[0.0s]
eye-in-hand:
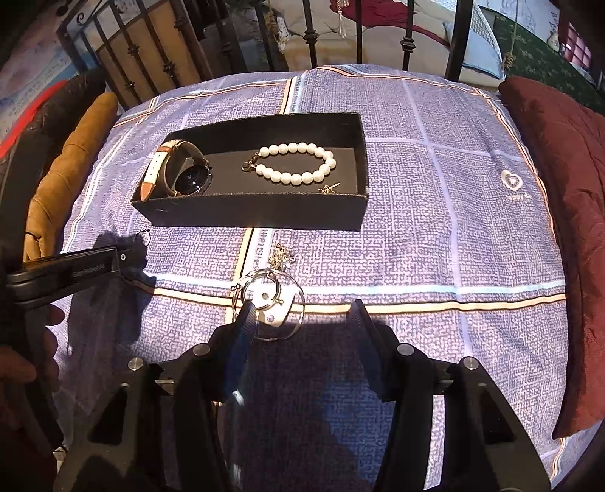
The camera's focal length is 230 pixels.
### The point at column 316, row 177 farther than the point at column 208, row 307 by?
About 3.4 cm.

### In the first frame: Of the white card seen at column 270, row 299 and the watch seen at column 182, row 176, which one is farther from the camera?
The watch.

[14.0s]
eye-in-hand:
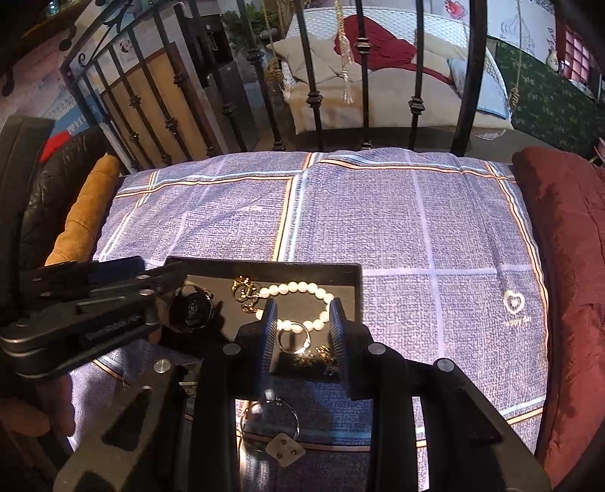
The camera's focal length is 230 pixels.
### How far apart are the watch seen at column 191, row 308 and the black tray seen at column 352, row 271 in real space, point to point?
About 16.7 cm.

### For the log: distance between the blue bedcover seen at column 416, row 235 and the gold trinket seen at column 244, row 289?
About 19.3 cm.

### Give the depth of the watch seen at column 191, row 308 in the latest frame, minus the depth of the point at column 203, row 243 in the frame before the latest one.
3.4 cm.

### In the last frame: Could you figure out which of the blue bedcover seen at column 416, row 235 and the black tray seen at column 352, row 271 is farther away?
The blue bedcover.

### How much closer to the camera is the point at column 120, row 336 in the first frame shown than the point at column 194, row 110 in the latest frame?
38.1 cm.

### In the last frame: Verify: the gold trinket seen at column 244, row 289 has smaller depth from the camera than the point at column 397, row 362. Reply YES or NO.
NO.

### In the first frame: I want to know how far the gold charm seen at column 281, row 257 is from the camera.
About 17.1 cm.

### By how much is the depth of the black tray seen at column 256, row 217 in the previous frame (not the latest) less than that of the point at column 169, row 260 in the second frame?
4.8 cm.

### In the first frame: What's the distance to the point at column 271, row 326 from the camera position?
About 14.5 cm.

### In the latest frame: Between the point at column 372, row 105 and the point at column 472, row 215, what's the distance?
About 78.7 cm.

